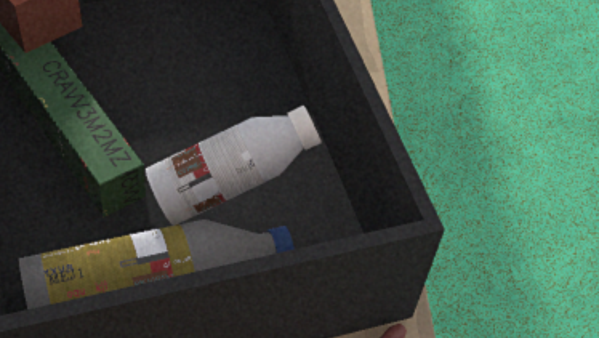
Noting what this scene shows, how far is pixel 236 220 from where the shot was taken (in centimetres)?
78.0

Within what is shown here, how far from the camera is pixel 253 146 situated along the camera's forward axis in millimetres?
687

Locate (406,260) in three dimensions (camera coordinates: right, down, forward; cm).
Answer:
(7.3, 6.2, 66.5)

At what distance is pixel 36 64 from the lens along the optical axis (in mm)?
803

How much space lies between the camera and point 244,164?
0.69m

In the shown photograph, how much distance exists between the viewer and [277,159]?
0.69 meters

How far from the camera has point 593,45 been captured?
214.2 cm

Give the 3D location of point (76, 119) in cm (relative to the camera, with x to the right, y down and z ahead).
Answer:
(-17.6, -3.9, 77.2)

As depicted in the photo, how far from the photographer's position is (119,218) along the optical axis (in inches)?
30.34

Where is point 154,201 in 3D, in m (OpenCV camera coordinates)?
(-0.116, 0.026, 0.784)

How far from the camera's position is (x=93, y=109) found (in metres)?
0.78

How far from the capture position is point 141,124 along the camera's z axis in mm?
831

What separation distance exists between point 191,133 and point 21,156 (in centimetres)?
14.0
